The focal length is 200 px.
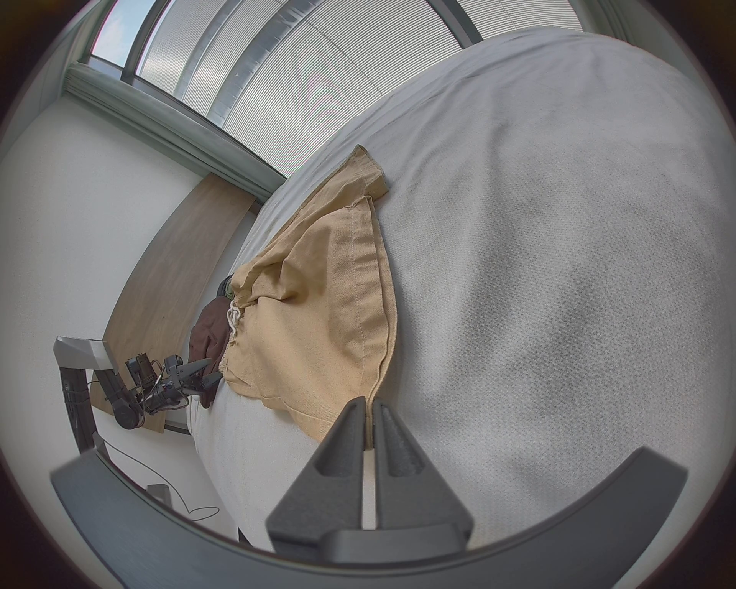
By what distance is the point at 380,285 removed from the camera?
0.448 ft

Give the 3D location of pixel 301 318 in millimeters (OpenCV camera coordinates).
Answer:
(-68, 25, 201)

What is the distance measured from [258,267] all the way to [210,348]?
365 millimetres

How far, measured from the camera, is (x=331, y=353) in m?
0.155

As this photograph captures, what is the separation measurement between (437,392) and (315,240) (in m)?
0.162

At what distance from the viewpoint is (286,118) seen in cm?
87.7

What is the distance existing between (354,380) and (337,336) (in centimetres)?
3.4

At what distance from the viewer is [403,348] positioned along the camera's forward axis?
5.01 inches

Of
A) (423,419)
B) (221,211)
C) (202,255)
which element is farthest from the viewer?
(221,211)

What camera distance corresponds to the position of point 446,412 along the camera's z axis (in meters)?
0.093

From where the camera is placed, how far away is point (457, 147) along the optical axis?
0.170 m

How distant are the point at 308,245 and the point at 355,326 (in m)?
0.106

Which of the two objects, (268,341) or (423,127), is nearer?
(268,341)

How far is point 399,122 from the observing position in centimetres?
32.6

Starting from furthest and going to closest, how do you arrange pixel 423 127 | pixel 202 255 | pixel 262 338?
pixel 202 255 > pixel 423 127 > pixel 262 338

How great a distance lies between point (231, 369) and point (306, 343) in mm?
261

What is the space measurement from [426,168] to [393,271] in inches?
5.07

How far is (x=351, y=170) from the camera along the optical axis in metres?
0.323

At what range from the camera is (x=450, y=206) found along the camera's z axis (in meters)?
0.147

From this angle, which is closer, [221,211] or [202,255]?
[202,255]

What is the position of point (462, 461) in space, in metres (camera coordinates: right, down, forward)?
(0.048, 0.083, 0.075)

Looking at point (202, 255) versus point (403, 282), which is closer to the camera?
point (403, 282)

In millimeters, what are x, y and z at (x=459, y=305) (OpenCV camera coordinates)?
(56, 6, 113)
